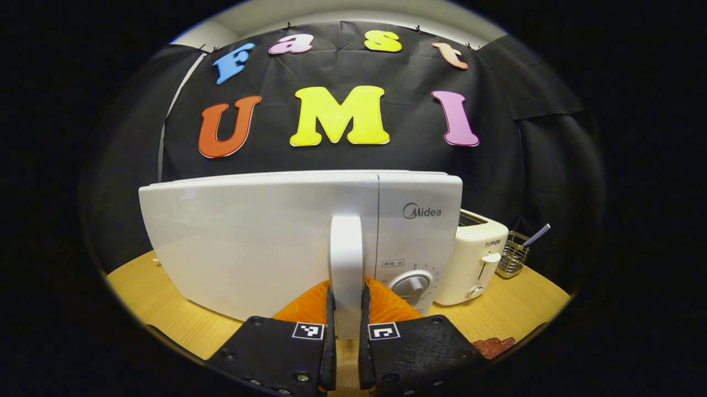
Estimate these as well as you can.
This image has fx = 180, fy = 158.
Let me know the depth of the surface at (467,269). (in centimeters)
18.9 cm
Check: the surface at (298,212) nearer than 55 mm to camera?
No
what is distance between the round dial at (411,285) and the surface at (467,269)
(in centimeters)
12.8 cm
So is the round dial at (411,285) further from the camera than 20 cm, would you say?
No
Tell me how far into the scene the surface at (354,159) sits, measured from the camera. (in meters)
0.563 m
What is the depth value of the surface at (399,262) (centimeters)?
13.1 cm
